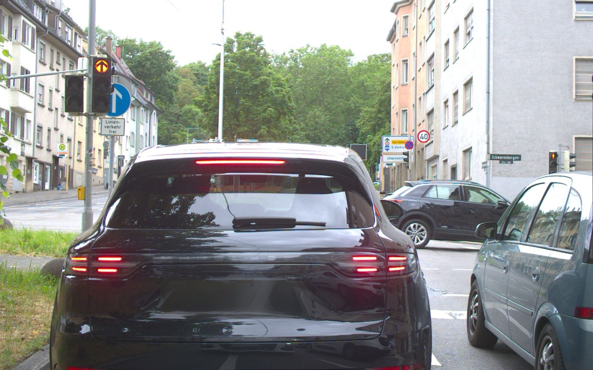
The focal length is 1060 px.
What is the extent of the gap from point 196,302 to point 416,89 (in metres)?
60.4

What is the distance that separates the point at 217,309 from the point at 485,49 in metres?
36.1

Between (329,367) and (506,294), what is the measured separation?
146 inches

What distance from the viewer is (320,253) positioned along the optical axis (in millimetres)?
4894

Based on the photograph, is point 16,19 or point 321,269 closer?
point 321,269

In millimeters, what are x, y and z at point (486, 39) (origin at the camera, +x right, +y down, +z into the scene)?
(7239, -5337, 39980)

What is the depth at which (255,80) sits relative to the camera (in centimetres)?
6083

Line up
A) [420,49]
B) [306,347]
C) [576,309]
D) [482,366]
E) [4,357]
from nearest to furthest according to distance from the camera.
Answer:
[306,347] < [576,309] < [4,357] < [482,366] < [420,49]

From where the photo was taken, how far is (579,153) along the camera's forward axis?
33317 mm

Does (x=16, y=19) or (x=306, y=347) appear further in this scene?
(x=16, y=19)

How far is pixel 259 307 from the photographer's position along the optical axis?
490 cm

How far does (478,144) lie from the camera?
4111 cm

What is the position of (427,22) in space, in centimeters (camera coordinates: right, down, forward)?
(759, -900, 6037)

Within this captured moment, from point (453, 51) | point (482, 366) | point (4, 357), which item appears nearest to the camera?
point (4, 357)

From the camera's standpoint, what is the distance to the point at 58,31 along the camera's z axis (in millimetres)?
73470

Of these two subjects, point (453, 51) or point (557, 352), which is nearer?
point (557, 352)

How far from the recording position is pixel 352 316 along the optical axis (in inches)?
193

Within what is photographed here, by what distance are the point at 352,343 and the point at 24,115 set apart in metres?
65.2

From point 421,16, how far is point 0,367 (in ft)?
194

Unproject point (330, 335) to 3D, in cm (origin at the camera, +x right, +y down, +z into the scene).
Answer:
(17, 71, 488)

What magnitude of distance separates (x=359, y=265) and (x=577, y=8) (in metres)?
33.2

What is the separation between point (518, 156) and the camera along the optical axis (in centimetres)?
3424

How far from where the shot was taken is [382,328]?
496 centimetres
